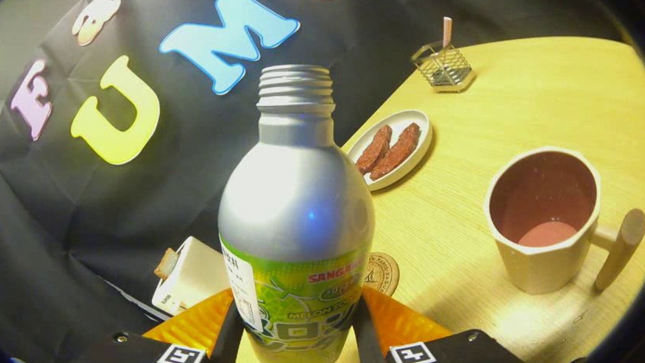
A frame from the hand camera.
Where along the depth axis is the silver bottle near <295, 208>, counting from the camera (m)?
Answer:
0.08 m
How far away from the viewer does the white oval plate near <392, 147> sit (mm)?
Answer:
483 mm
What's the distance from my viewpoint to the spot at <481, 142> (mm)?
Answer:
341 mm
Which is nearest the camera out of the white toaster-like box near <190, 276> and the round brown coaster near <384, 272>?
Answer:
the round brown coaster
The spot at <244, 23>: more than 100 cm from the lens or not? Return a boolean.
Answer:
false
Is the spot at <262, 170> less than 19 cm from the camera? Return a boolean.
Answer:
true
